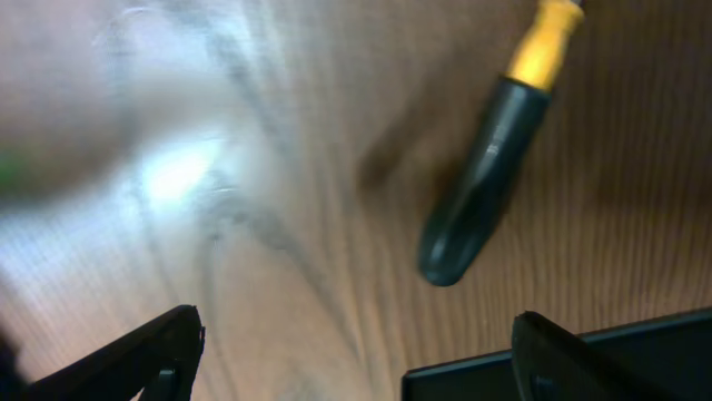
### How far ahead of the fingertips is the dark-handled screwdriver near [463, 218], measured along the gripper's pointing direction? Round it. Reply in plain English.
About 3 cm along the axis.

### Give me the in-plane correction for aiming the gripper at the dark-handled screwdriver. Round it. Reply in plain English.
About 4 cm right and 1 cm up.

